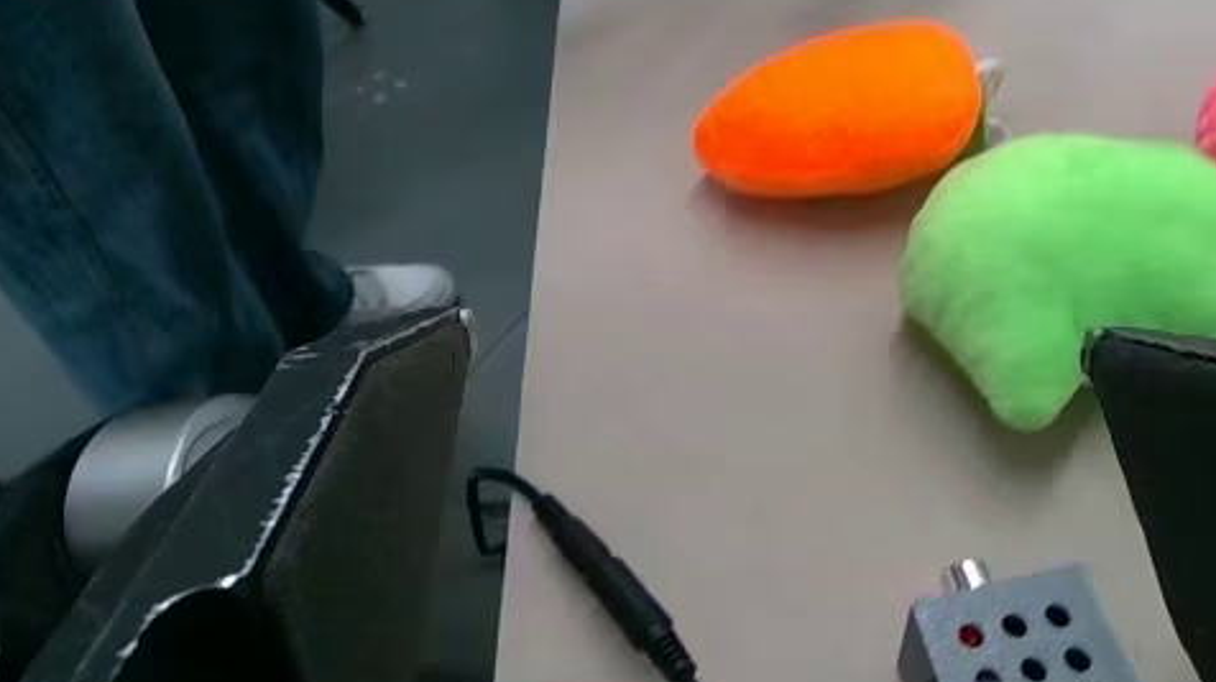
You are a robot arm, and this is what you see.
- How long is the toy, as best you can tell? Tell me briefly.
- Approximately 9.4cm.
